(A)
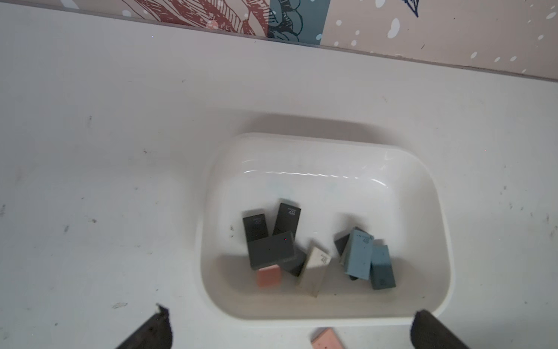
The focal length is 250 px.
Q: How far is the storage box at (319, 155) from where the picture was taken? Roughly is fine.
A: 28 centimetres
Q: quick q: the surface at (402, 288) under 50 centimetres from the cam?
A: yes
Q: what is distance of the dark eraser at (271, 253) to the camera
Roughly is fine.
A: 24 centimetres
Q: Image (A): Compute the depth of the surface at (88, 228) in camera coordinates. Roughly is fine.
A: 27 centimetres
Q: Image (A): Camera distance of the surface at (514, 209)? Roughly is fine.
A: 34 centimetres
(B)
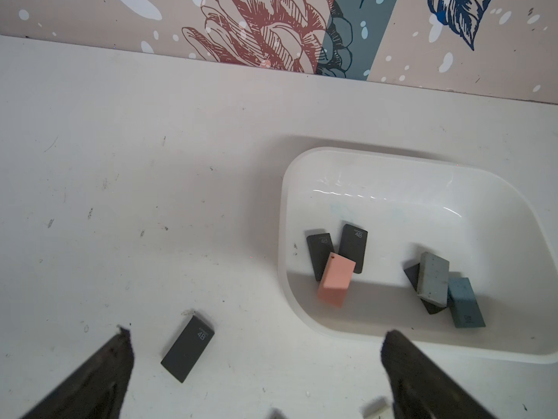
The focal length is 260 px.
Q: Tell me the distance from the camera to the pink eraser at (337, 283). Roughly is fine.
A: 26 centimetres
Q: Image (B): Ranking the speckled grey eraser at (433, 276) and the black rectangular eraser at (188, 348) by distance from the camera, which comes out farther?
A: the speckled grey eraser
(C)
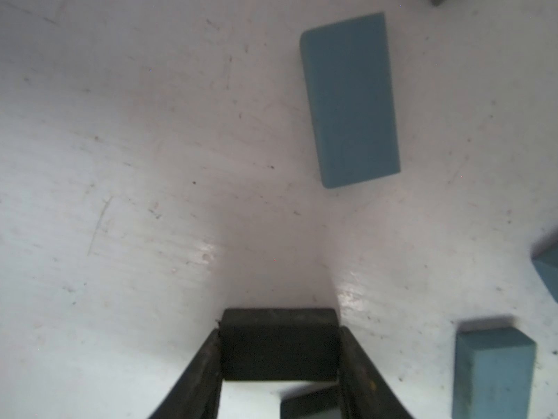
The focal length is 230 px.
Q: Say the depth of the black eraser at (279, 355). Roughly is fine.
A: 9 centimetres
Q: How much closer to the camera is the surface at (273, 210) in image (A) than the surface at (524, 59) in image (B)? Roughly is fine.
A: 14 centimetres
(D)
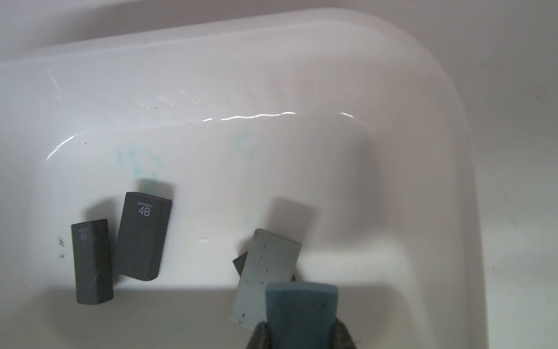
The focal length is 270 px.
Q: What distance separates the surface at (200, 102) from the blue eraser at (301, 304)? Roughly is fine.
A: 11 centimetres
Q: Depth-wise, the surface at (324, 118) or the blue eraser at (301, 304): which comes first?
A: the blue eraser at (301, 304)
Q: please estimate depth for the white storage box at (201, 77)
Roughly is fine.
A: 13 centimetres
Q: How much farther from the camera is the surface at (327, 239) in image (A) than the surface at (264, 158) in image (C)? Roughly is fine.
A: 21 centimetres
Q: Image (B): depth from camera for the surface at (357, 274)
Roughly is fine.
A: 29 centimetres
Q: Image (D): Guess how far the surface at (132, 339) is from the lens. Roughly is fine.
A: 17 centimetres
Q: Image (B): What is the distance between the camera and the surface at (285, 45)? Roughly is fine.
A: 40 centimetres
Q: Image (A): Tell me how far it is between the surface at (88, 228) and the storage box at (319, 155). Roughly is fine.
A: 25 centimetres
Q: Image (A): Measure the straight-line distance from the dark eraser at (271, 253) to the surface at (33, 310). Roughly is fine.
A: 23 centimetres
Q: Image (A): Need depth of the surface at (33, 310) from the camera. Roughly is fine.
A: 24 centimetres
